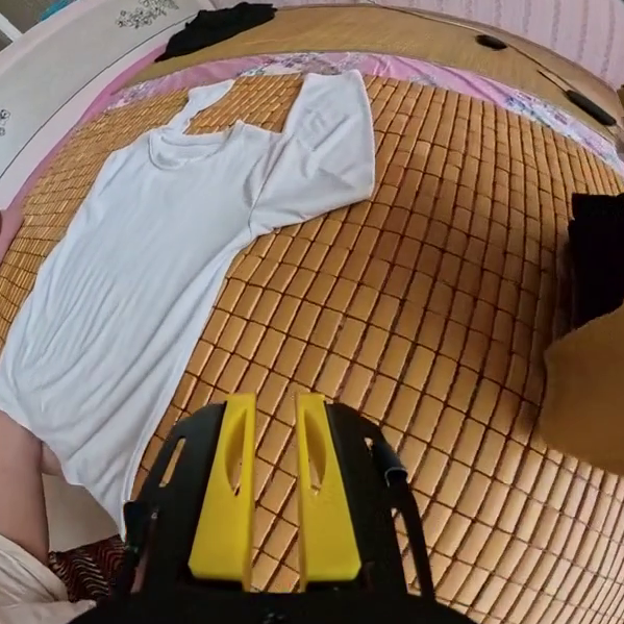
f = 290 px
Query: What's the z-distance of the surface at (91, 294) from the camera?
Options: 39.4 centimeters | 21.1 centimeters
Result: 39.4 centimeters
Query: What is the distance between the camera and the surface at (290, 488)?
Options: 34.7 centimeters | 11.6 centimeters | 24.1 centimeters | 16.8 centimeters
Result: 24.1 centimeters
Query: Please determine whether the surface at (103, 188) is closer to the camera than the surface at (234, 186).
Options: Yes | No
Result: No
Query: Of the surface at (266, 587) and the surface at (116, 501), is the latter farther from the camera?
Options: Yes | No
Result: Yes
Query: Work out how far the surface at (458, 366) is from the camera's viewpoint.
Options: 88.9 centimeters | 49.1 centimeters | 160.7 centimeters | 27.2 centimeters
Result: 27.2 centimeters
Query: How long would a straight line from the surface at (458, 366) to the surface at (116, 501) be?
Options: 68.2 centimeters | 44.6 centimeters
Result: 44.6 centimeters
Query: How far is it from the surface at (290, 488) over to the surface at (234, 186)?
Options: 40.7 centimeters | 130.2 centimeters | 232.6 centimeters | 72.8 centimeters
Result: 40.7 centimeters
